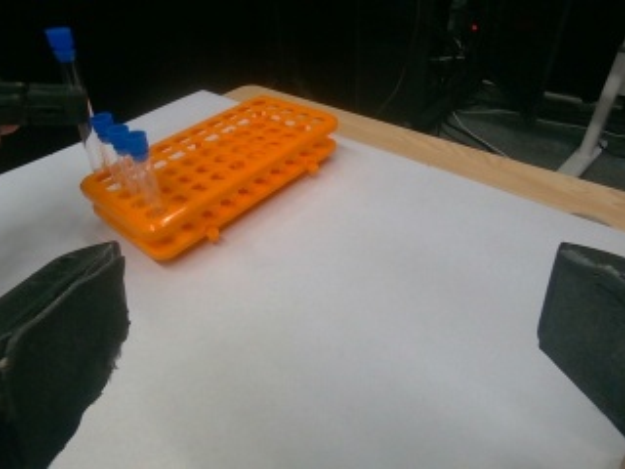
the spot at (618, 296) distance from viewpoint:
2.9 inches
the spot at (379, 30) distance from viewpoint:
59.3 inches
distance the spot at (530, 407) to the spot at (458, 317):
2.8 inches
